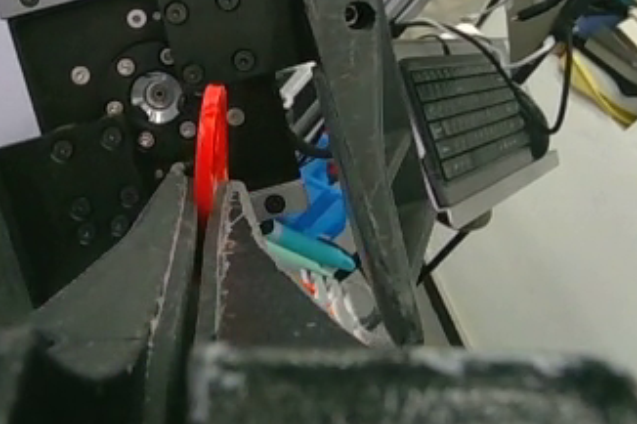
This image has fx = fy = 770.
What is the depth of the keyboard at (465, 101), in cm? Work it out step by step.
Actual size ≈ 14.7 cm
Edges: (455, 55), (486, 186)
Apparent size = sqrt((486 - 455)^2 + (186 - 55)^2) = 135 px
Depth = focal length * actual size / apparent size = 770 * 14.7 / 135 = 83.8 cm
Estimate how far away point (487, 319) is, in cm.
266.2
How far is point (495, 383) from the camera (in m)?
0.033
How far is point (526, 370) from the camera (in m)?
0.033
